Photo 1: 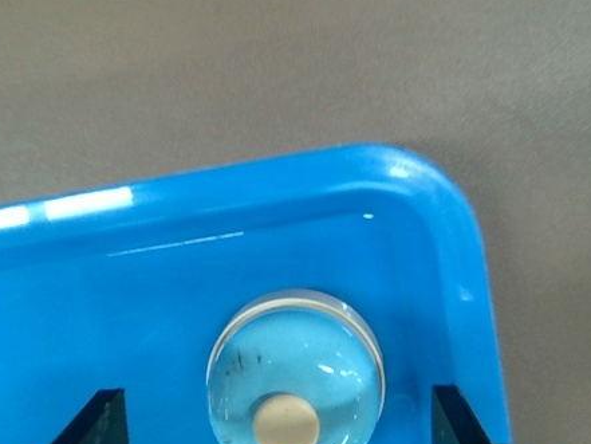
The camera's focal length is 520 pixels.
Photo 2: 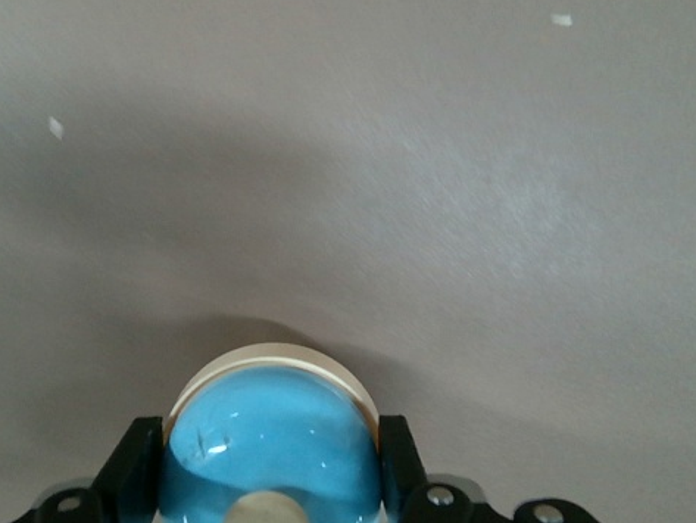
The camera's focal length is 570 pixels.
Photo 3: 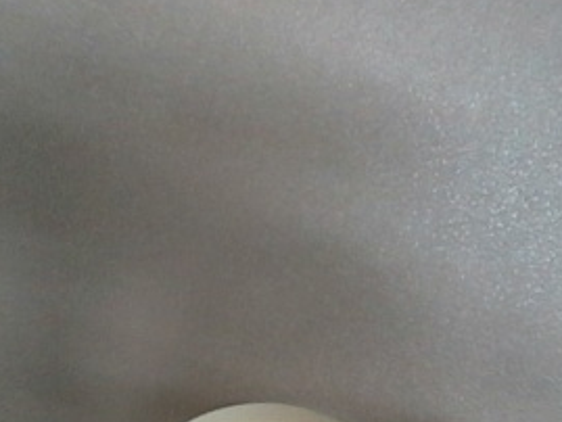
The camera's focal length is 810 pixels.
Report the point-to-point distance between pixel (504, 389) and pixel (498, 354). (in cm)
0.7 cm
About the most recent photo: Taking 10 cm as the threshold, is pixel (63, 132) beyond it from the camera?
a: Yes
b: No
a
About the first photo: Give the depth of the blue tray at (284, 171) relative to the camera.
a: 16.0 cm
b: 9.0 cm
a
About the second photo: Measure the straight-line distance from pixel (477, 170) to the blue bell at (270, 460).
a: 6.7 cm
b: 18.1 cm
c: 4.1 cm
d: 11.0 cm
d
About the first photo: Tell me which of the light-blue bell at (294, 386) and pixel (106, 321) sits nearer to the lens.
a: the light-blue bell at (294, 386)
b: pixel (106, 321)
a
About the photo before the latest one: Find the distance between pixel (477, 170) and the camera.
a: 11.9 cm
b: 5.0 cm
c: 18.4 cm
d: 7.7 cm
c
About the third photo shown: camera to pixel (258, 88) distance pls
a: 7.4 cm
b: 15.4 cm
b
